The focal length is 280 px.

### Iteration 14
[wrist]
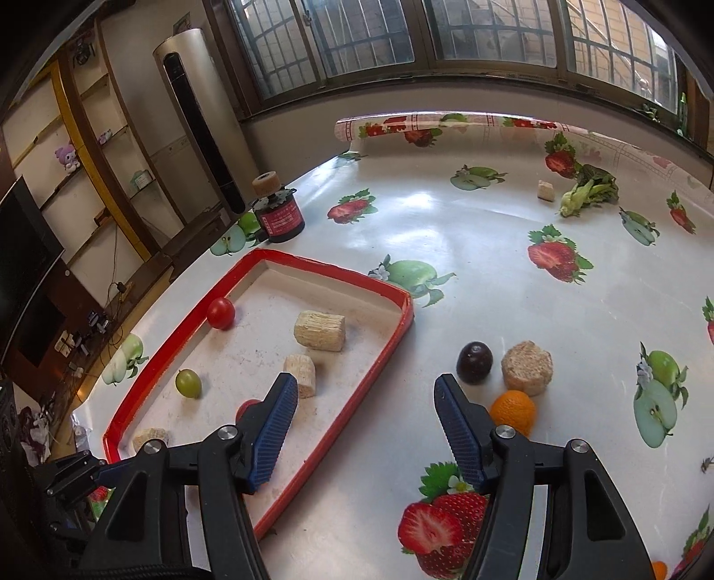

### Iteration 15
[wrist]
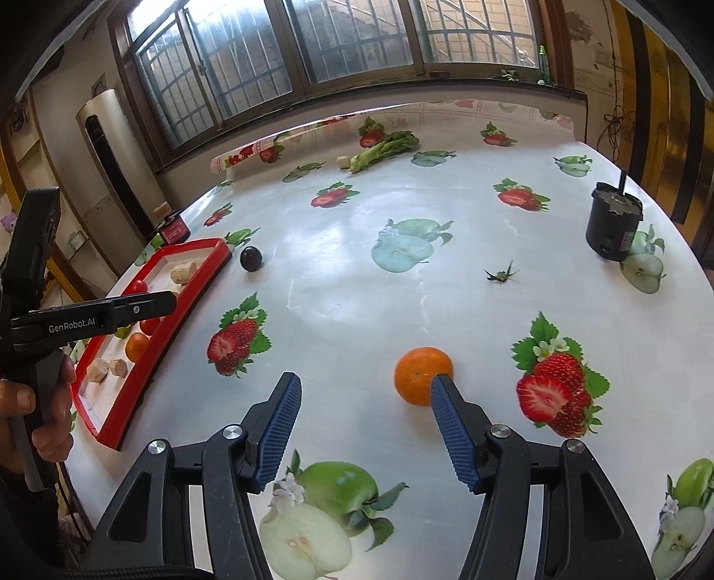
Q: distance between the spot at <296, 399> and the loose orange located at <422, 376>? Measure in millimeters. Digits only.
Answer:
71
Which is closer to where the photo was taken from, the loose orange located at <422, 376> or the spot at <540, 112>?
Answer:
loose orange located at <422, 376>
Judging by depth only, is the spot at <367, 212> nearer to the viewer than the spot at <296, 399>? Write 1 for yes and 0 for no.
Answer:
0
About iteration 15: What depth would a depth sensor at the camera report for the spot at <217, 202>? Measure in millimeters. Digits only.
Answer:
553
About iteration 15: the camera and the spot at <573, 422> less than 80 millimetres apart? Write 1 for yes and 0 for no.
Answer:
0
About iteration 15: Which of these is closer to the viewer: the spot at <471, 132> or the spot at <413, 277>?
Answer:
spot at <413, 277>
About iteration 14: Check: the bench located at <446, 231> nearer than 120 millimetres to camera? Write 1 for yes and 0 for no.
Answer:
0
